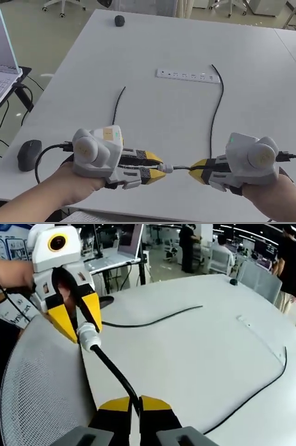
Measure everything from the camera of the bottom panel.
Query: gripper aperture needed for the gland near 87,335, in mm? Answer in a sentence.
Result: The gland near 87,335 is roughly 21 mm across.
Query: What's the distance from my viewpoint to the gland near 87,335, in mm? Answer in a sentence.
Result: From the lens, the gland near 87,335 is about 121 mm away.
